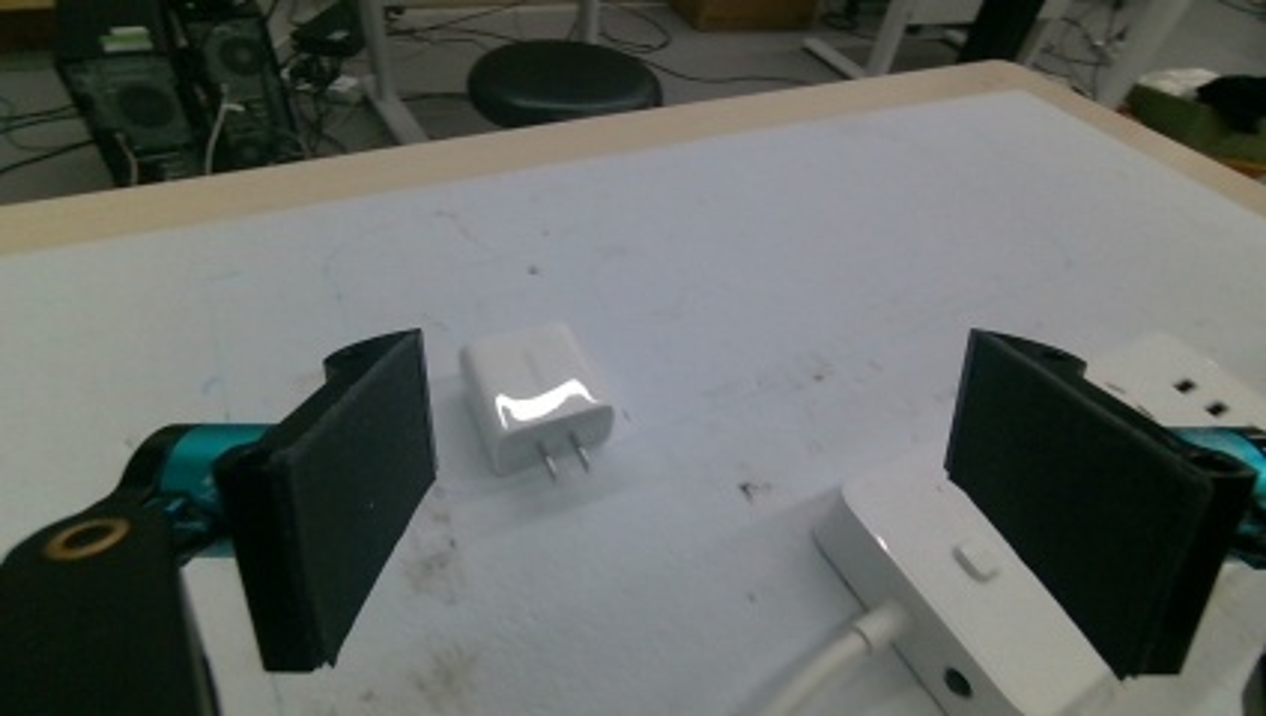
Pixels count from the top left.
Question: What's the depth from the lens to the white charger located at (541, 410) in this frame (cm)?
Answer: 24 centimetres

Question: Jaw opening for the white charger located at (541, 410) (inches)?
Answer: 2 inches

